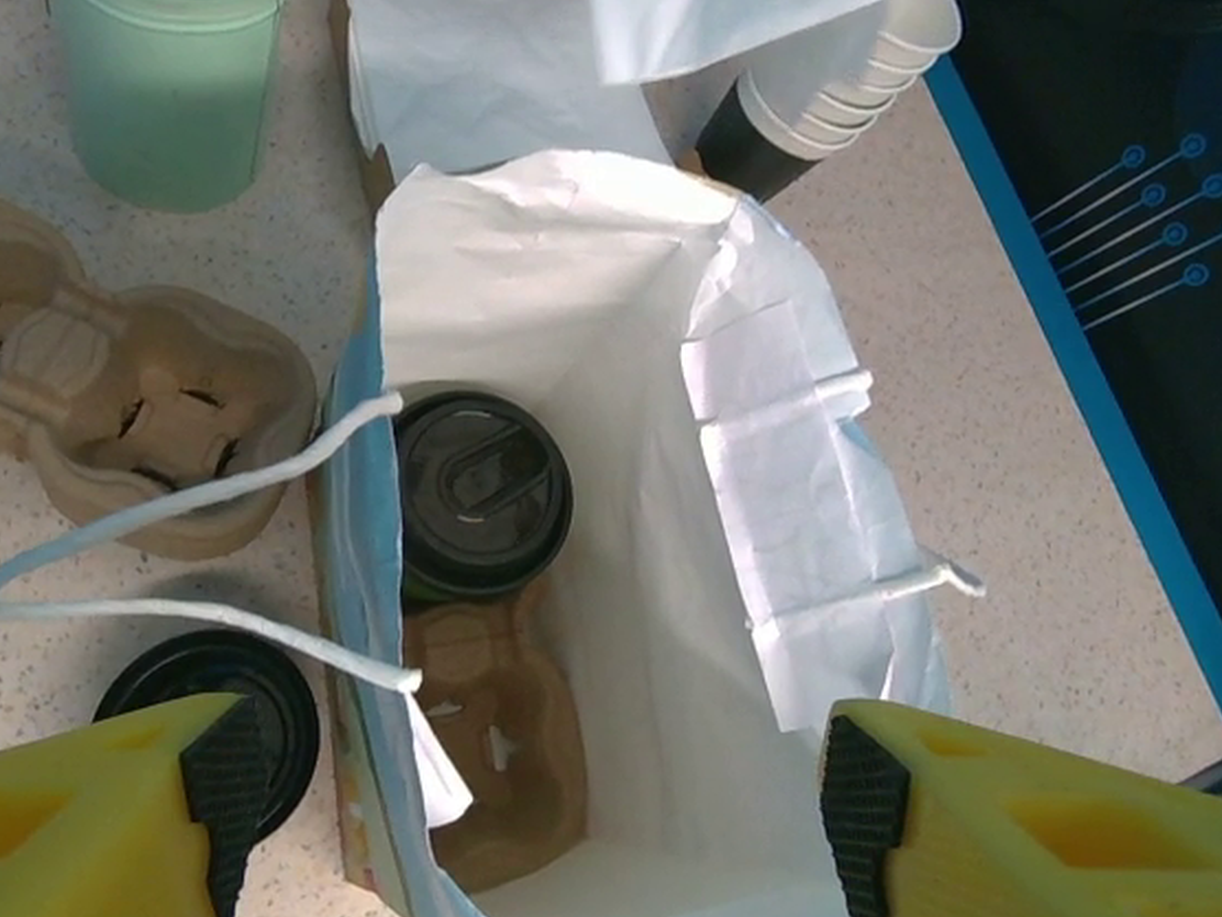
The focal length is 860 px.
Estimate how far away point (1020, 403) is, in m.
0.676
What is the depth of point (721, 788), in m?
0.303
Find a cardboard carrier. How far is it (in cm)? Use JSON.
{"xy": [508, 726], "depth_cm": 43.1}
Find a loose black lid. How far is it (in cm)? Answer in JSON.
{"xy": [282, 722], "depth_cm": 37.0}
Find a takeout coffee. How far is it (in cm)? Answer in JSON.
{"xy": [478, 491], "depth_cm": 35.1}
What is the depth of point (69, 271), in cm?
36.6
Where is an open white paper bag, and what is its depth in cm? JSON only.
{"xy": [790, 469], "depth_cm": 26.8}
